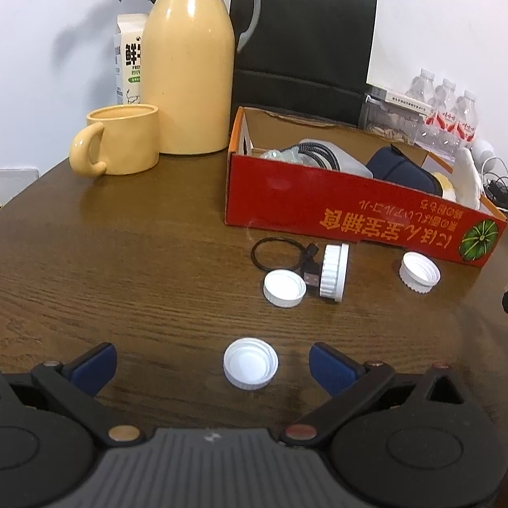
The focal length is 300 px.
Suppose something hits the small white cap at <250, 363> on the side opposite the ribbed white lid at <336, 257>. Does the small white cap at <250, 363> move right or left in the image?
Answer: Right
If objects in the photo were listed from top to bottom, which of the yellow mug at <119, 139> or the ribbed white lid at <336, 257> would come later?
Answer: The ribbed white lid
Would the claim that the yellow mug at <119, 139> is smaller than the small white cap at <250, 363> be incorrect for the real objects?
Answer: Yes
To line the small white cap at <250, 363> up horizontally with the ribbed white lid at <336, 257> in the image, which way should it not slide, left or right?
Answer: Left
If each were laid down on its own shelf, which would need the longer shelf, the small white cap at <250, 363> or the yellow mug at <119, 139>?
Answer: The yellow mug
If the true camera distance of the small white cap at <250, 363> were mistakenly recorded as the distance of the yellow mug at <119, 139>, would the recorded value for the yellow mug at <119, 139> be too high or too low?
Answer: Too low
